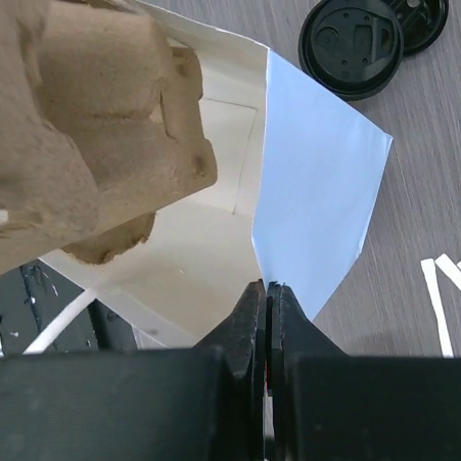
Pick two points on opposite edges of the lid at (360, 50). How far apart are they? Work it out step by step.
True size ≈ 8.7 cm
Opposite edges: (298, 50), (403, 50)
Apparent size = 403 − 298 = 105 px
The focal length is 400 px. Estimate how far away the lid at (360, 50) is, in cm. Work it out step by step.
Depth = focal length × true size / apparent size = 400 × 8.7 / 105 = 33.1 cm
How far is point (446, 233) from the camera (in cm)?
44.3
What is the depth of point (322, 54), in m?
0.33
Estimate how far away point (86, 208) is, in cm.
8.9
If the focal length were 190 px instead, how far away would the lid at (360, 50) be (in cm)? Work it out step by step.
Depth = focal length × true size / apparent size = 190 × 8.7 / 105 = 15.7 cm
